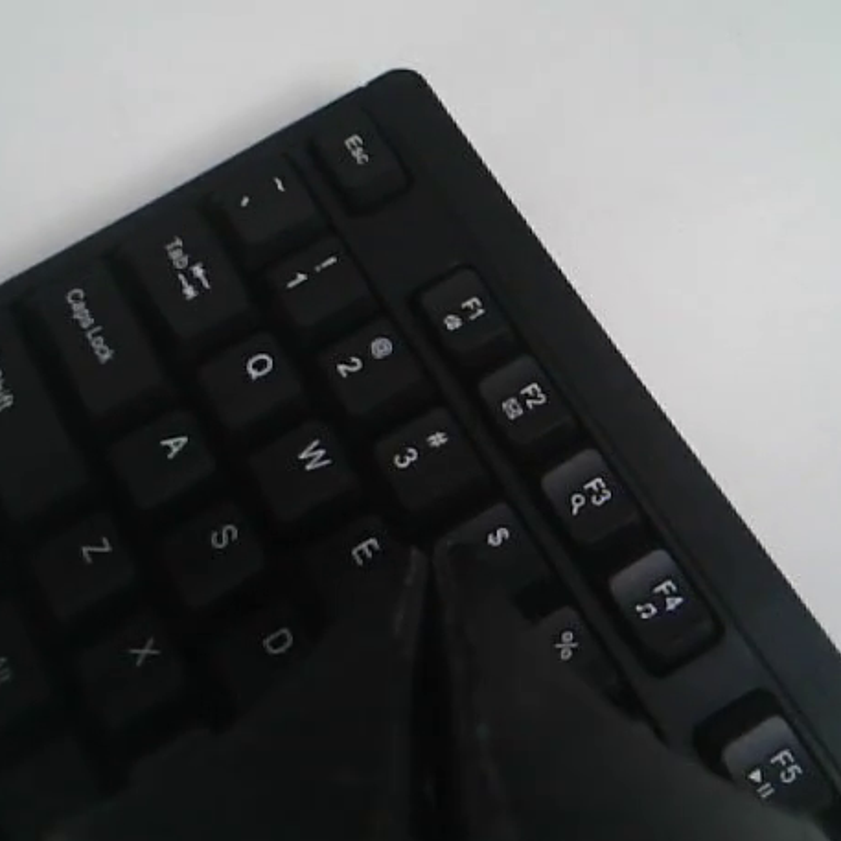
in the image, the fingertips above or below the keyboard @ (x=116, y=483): below
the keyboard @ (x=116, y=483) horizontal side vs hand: left
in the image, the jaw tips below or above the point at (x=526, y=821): above
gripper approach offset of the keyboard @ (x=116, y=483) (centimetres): 4.1
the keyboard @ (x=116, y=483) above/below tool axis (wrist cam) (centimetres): up 0.7
